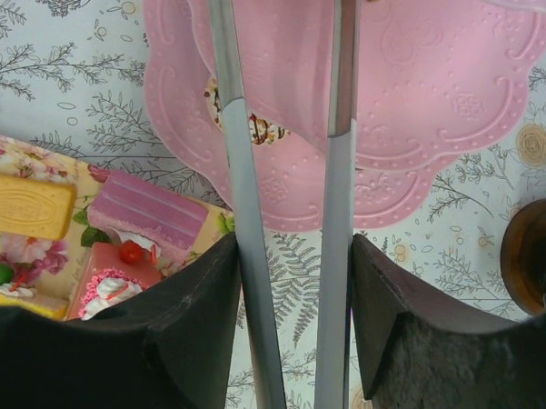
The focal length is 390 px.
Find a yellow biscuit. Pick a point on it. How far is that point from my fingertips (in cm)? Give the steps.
Where the fingertips would meet: at (295, 243), depth ≈ 14.9 cm
Yellow biscuit: at (22, 206), depth ≈ 24.6 cm
Forward = object depth - fingertip depth = 24.6 - 14.9 = 9.7 cm
Right of the fingertips ≈ -17.3 cm
Down from the fingertips ≈ -1.1 cm
Distance = √(forward² + right² + down²) = √(9.7² + (-17.3)² + (-1.1)²) = 19.9 cm
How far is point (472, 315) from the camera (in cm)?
7.2
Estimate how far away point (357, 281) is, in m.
0.12
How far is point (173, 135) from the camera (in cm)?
25.8
